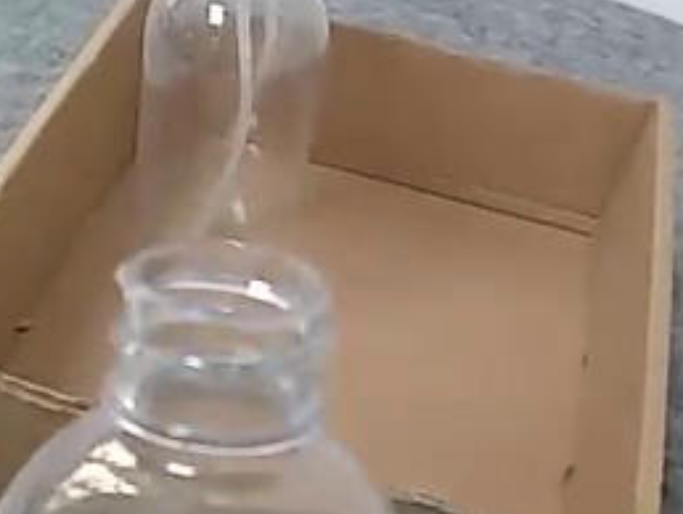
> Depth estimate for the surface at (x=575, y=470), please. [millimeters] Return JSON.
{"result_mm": 297}
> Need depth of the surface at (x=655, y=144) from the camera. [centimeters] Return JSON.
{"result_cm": 32.4}
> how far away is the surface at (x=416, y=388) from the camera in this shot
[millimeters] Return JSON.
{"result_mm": 314}
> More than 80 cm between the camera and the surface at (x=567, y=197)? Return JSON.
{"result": false}
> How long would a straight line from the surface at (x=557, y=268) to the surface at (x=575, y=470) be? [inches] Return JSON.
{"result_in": 2.9}
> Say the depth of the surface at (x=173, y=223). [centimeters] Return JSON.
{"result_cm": 31.5}
